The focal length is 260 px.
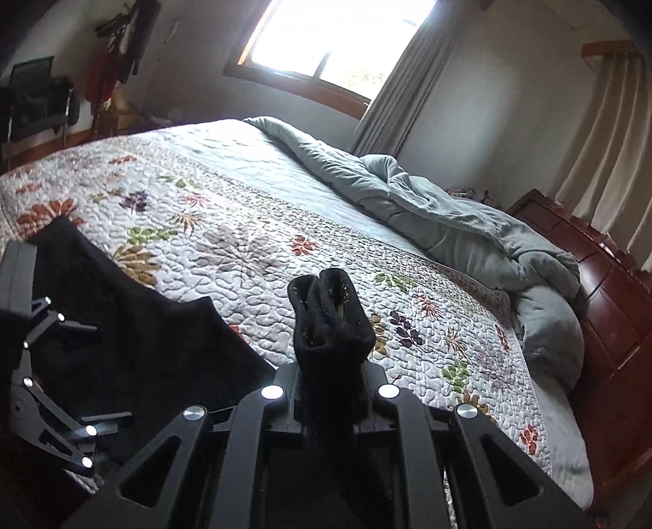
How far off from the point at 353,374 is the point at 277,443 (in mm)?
37

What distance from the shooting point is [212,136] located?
1029mm

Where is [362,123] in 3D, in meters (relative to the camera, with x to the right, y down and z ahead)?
(0.269, -1.073, 1.729)

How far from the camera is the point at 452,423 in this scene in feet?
0.21

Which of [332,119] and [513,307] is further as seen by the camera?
[332,119]

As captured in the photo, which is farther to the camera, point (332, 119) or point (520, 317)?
point (332, 119)

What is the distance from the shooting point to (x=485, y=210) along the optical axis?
3.026 ft

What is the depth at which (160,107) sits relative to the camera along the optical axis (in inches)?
74.11

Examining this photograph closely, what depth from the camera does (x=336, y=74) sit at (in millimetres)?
1762

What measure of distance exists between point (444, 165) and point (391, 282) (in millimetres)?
1707

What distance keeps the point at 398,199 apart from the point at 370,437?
95.0 centimetres

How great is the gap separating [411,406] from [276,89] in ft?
7.72

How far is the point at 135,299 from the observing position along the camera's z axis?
0.25 m

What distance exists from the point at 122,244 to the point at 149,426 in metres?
0.30

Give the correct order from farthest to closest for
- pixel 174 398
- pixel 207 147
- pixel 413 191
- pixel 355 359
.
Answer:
1. pixel 413 191
2. pixel 207 147
3. pixel 174 398
4. pixel 355 359

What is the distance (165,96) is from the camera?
5.996 ft

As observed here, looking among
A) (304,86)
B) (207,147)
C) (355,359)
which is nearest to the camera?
(355,359)

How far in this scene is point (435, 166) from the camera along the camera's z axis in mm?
1843

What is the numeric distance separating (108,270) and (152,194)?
11.96 inches

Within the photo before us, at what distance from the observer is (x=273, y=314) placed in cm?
36.1

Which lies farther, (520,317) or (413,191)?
(413,191)

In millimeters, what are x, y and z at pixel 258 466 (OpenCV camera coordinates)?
(-16, 48, 46)

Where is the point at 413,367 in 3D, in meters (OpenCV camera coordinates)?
(0.142, 0.166, 0.377)
